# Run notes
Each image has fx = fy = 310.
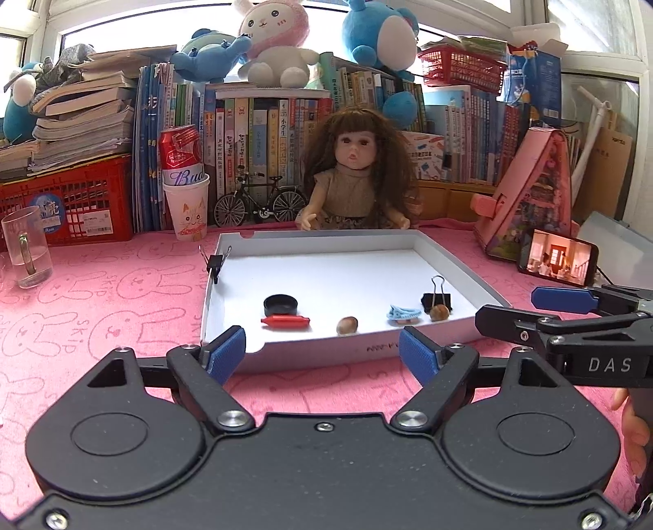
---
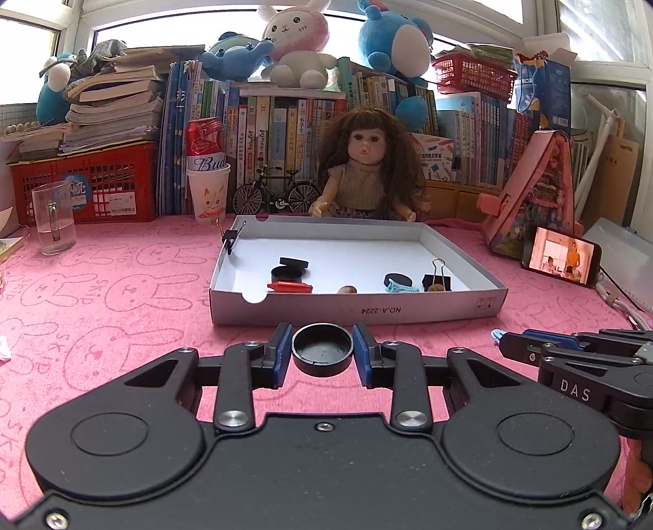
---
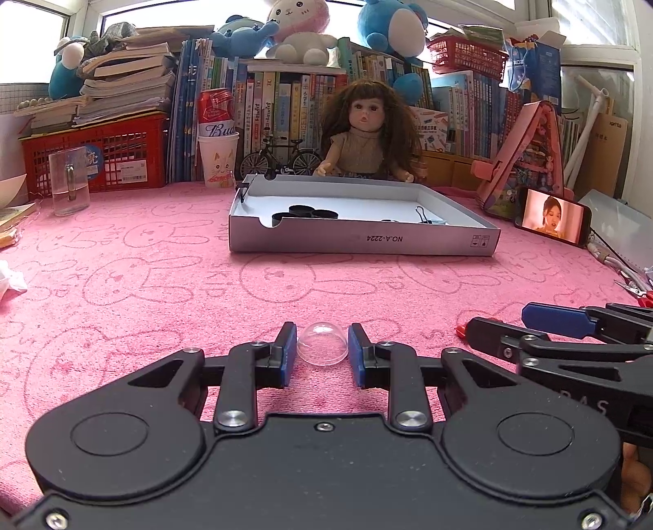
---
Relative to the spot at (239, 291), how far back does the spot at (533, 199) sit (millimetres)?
Taking the spot at (239, 291) as the reference, the spot at (533, 199) is farther away by 230 millimeters.
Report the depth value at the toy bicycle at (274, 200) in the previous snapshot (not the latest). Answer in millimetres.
Looking through the camera, the toy bicycle at (274, 200) in the previous snapshot (not the latest) is about 574 millimeters away.
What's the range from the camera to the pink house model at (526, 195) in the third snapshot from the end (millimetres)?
The z-distance from the camera to the pink house model at (526, 195) in the third snapshot from the end is 414 millimeters.
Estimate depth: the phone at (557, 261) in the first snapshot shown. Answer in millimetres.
The phone at (557, 261) in the first snapshot shown sits 404 millimeters from the camera.
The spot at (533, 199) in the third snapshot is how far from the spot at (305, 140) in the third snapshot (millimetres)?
The spot at (533, 199) in the third snapshot lies at a distance from the spot at (305, 140) in the third snapshot of about 466 millimeters.
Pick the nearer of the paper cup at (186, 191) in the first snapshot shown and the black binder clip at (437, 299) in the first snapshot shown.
Checking the paper cup at (186, 191) in the first snapshot shown against the black binder clip at (437, 299) in the first snapshot shown, the one with less depth is the black binder clip.
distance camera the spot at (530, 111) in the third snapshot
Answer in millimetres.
The estimated depth of the spot at (530, 111) in the third snapshot from the camera is 428 millimeters.
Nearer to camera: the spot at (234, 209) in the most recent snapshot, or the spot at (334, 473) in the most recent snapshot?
Of the two, the spot at (234, 209) in the most recent snapshot and the spot at (334, 473) in the most recent snapshot, the one nearest the camera is the spot at (334, 473) in the most recent snapshot.
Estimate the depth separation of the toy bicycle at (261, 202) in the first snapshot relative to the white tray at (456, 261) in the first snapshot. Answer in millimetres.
The range offset of the toy bicycle at (261, 202) in the first snapshot beyond the white tray at (456, 261) in the first snapshot is 169 millimeters.
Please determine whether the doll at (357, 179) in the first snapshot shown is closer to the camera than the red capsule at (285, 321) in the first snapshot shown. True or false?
false
